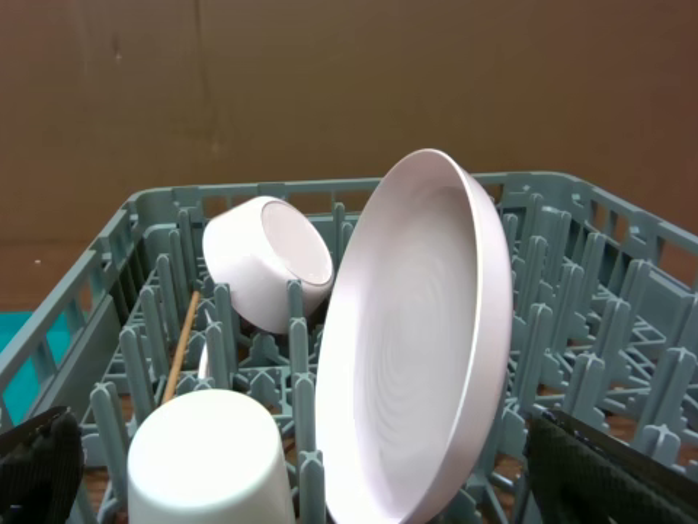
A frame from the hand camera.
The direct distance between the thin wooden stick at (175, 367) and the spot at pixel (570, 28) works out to 55 cm.
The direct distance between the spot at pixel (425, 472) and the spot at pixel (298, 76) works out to 47 cm.
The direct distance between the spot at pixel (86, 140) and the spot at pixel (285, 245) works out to 37 cm.
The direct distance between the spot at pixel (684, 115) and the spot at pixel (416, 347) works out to 54 cm.
